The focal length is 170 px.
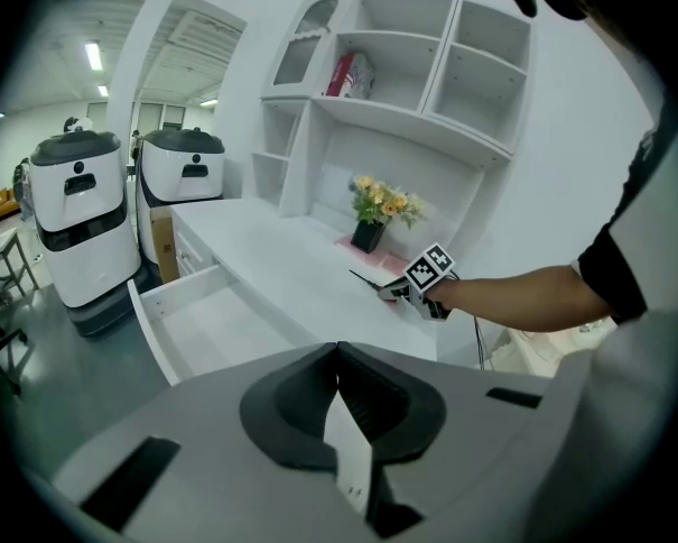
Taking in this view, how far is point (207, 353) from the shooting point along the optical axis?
0.300 meters

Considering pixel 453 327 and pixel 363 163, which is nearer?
pixel 363 163

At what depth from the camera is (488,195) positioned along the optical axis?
1.356 ft

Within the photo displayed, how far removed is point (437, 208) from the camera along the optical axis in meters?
0.637

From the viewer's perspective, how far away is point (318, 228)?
0.768 metres

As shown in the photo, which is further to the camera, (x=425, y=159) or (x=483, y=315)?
(x=425, y=159)

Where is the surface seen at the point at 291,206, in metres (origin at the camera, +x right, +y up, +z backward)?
(-0.223, 0.305, -0.750)

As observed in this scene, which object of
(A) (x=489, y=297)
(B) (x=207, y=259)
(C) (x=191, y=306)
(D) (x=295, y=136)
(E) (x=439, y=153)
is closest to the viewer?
(A) (x=489, y=297)

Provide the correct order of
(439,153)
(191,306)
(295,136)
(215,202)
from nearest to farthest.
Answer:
(191,306), (439,153), (215,202), (295,136)

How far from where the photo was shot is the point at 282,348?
15.22 inches

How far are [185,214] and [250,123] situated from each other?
2.993ft

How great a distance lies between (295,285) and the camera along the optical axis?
0.397 metres

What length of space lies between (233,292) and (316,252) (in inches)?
11.54

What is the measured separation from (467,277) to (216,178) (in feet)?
5.194

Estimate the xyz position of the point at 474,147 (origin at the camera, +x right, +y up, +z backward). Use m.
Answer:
(0.420, 0.377, -0.362)

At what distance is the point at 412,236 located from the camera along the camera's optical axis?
72.6 centimetres

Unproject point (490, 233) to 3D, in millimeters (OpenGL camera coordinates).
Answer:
(648, 155, -572)

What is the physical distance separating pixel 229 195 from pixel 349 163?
3.543 ft

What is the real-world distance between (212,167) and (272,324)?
1105mm

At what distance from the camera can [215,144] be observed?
772 millimetres

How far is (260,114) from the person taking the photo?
0.571 metres

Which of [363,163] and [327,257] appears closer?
[327,257]

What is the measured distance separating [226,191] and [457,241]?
1.625 metres
